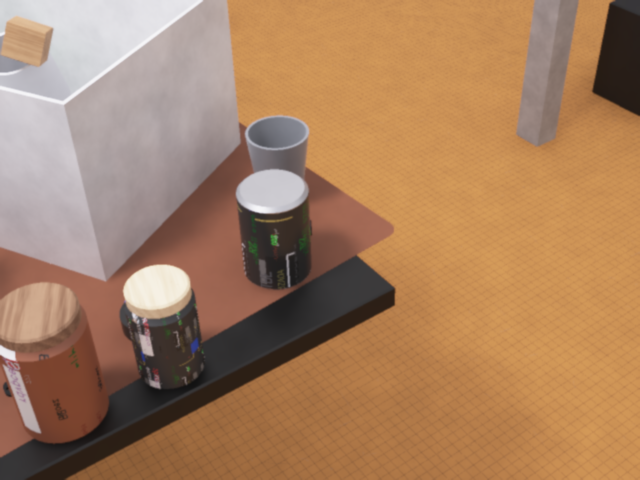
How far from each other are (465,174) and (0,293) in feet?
4.613

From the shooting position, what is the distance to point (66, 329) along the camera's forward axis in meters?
0.710

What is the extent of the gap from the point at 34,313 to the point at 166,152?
0.323m

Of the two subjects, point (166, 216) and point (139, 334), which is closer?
point (139, 334)

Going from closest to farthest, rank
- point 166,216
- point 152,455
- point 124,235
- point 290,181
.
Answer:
point 290,181
point 124,235
point 166,216
point 152,455

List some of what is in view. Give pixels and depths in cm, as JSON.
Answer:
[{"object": "cup", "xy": [278, 137], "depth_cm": 103.9}, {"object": "jar", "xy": [51, 363], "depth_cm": 71.2}]

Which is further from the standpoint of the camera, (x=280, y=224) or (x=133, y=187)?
(x=133, y=187)

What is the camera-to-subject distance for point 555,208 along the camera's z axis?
6.628ft

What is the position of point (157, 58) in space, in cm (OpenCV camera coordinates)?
(-17.3, -19.4, 92.9)

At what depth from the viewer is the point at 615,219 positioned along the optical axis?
78.07 inches

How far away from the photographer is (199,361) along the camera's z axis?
0.823 metres

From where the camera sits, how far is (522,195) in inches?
81.21

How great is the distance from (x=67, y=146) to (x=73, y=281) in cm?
17.4

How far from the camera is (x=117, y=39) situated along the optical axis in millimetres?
1136

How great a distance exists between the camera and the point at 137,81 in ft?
2.972

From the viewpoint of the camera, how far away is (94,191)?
2.907ft

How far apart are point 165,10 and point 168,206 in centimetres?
24.8

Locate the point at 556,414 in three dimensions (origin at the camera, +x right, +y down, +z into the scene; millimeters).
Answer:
(421, 311, 1552)
